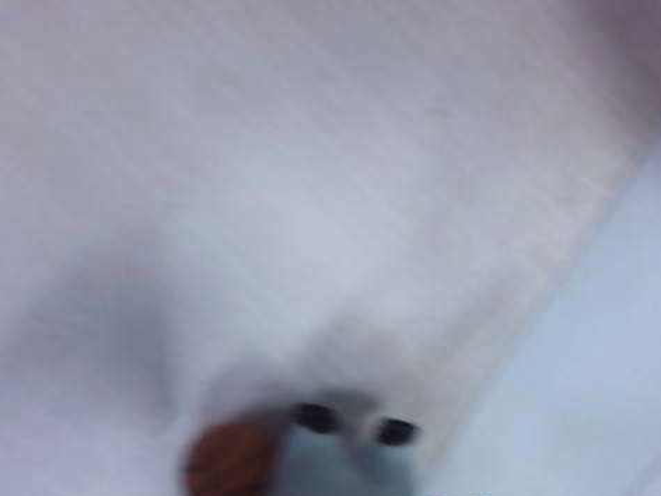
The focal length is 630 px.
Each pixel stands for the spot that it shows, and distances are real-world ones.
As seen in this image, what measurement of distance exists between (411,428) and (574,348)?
39mm

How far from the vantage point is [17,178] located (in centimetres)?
10.7

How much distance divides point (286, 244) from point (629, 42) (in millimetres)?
71

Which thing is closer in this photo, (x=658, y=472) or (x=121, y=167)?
(x=121, y=167)

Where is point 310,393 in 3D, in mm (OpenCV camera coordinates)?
(-4, 28, 122)

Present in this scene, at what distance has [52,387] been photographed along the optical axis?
116 millimetres

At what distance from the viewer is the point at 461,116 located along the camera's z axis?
0.11 m

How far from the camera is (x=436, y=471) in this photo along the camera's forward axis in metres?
0.13

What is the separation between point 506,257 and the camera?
0.394ft

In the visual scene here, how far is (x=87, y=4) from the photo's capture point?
0.10 metres

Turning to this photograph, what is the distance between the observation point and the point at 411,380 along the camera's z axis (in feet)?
0.41

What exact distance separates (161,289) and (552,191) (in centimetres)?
7.4

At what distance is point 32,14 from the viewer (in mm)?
102

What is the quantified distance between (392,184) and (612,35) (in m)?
0.05

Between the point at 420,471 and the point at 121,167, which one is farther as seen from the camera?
the point at 420,471

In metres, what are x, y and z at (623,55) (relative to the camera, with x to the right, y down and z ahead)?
(0.053, -0.035, 0.114)

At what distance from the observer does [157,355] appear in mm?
117

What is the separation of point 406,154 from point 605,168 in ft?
0.13

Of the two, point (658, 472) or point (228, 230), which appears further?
point (658, 472)

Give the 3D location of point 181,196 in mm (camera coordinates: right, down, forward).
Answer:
(-25, -9, 111)

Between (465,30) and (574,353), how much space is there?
6.7cm
